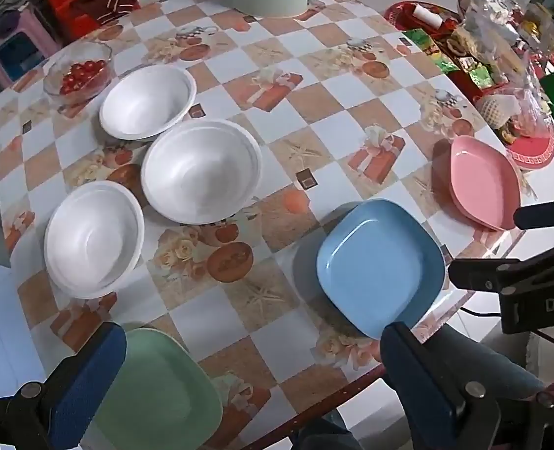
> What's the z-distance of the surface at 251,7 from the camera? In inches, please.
18.2 in
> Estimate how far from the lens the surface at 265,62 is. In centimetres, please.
43.1 cm
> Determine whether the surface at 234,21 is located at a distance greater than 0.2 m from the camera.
yep
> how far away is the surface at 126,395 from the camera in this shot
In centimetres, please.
27.2 cm
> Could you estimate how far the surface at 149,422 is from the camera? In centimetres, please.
26.4 cm
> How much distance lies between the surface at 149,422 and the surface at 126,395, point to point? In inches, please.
1.6 in
